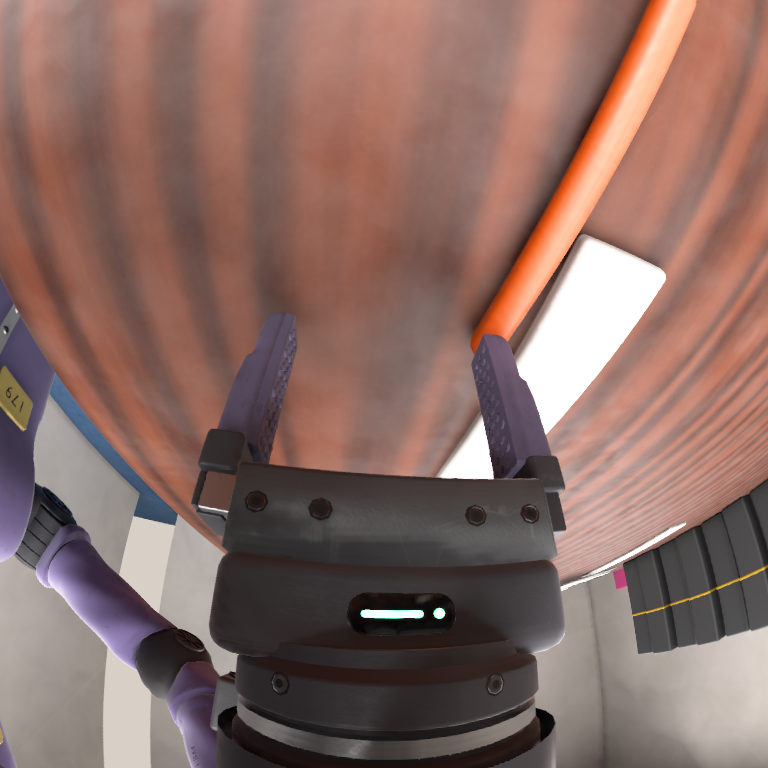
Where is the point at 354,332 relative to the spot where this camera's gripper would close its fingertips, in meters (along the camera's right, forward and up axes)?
(-0.014, 0.013, 0.004)

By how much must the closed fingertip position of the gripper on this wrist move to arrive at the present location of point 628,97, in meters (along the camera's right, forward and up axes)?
(0.067, -0.073, 0.064)

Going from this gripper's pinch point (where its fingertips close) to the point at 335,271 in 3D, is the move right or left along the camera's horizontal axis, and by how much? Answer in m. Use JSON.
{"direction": "left", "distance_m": 0.019}

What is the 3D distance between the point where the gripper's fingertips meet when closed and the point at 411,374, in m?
0.037

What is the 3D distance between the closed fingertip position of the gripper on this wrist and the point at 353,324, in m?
0.018

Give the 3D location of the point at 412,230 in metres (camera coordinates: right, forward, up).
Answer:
(0.009, 0.108, 0.051)

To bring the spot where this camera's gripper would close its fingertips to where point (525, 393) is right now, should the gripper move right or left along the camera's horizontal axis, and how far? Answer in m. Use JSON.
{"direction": "right", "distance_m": 0.044}

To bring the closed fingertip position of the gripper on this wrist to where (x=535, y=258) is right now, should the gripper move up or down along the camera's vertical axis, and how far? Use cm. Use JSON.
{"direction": "up", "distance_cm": 2.5}

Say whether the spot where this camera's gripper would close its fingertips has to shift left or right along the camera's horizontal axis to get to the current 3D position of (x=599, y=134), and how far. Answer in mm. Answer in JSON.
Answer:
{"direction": "right", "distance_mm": 61}

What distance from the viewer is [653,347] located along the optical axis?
0.481 feet

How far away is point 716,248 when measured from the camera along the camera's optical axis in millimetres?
98

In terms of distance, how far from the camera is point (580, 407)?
185 millimetres

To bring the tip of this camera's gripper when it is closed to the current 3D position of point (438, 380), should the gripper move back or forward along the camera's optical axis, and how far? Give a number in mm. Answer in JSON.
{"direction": "forward", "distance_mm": 36}

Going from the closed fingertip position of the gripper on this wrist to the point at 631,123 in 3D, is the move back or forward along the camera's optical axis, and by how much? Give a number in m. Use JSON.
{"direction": "back", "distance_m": 0.068}

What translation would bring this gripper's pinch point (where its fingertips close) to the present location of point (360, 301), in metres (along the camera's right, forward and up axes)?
(-0.011, 0.001, 0.015)

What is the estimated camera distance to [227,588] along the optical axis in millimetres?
50

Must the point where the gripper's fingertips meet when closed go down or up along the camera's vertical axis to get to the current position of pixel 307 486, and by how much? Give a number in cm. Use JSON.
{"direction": "down", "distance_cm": 3.7}

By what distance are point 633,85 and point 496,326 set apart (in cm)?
9.9
